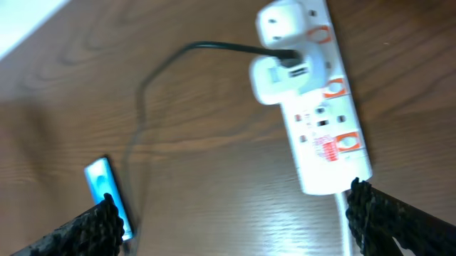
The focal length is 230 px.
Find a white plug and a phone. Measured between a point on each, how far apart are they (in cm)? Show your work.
White plug: at (281, 22), depth ≈ 23.9 cm
Phone: at (100, 176), depth ≈ 43.4 cm
Offset in the image plane ≈ 35.6 cm
Depth offset = 43.4 − 23.9 = 19.5 cm
Total distance = √(offset in the image plane² + depth offset²) = √(35.6² + 19.5²) = 40.6 cm
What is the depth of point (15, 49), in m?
0.58
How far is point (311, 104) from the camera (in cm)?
23.1
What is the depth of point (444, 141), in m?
0.21
